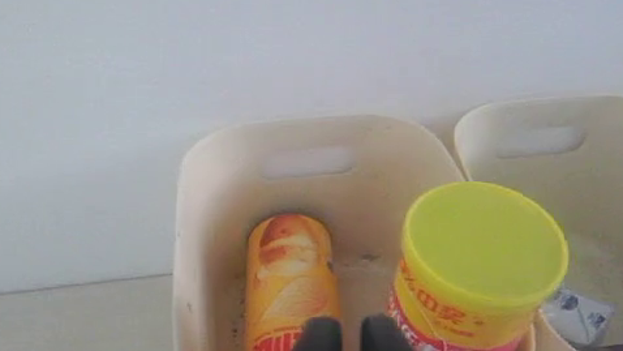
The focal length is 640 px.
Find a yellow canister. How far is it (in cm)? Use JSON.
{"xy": [284, 298], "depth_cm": 42.0}
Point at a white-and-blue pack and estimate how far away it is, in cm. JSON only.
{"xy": [578, 315], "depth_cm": 43.6}
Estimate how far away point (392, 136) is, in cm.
46.1
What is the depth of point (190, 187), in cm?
41.0
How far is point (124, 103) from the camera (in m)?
0.42
